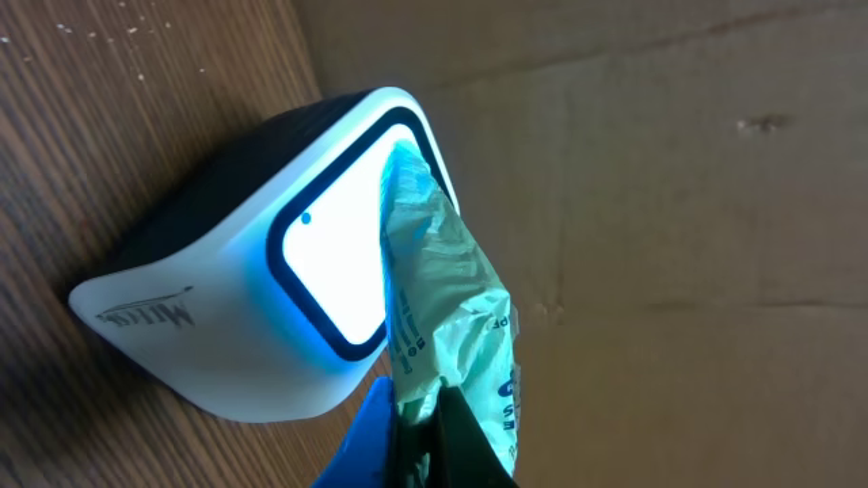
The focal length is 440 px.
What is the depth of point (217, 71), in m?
0.19
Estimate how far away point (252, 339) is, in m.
0.14
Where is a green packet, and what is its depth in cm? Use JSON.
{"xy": [450, 312], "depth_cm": 9.0}
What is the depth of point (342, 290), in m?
0.15
